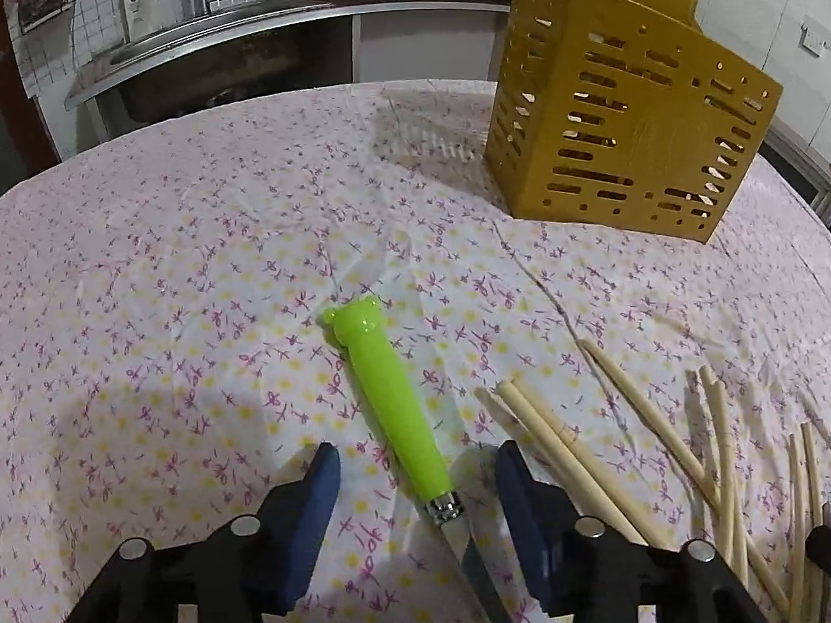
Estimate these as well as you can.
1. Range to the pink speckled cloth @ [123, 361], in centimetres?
13.3 cm or so.
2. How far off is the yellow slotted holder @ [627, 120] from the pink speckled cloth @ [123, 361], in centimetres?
Close to 25.0 cm.
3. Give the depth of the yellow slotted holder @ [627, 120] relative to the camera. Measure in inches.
About 5.6 in.
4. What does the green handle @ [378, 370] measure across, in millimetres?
I'd estimate 15 mm.
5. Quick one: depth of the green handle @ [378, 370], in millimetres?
I'd estimate 131 mm.
